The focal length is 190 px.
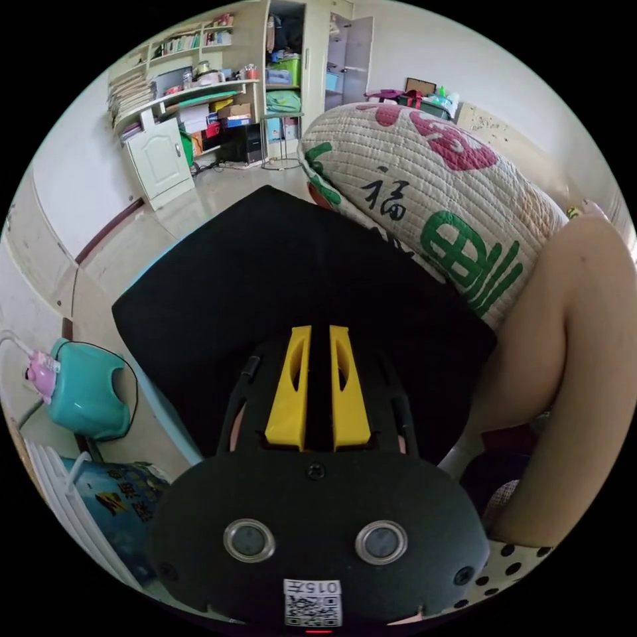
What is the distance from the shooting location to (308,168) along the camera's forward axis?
282 mm
